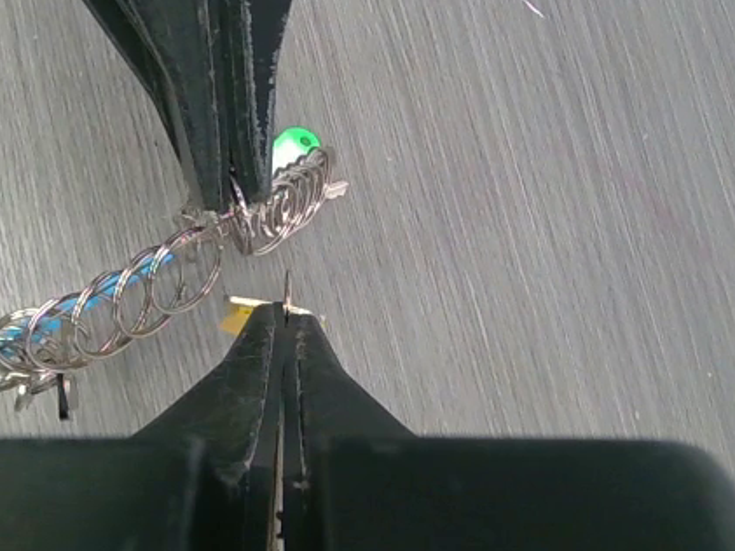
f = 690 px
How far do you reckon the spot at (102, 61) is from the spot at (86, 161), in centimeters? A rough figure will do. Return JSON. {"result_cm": 5}
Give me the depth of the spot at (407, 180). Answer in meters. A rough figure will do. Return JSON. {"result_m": 0.37}
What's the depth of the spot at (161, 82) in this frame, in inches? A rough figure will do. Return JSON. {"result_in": 6}
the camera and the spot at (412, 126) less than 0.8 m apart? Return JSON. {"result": true}
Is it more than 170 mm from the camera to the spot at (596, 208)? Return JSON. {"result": true}
